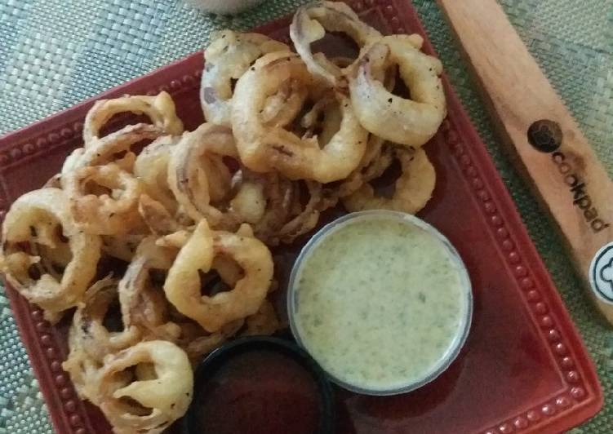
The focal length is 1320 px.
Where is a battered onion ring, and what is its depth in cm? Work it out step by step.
Location: (282, 141)
Opposite edges: (237, 82), (346, 175)
Apparent span = sqrt((346 - 237)^2 + (175 - 82)^2) = 143 px
Physical span ≈ 5.5 cm
Distance = focal length * physical span / apparent span = 1320 * 5.5 / 143 = 50.8 cm
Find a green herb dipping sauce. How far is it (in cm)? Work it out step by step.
Location: (381, 303)
Opposite edges: (324, 229), (437, 374)
Apparent span = sqrt((437 - 324)^2 + (374 - 229)^2) = 184 px
Physical span ≈ 7.1 cm
Distance = focal length * physical span / apparent span = 1320 * 7.1 / 184 = 50.9 cm
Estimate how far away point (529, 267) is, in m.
0.530
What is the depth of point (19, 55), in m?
0.587
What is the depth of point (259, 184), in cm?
51.6
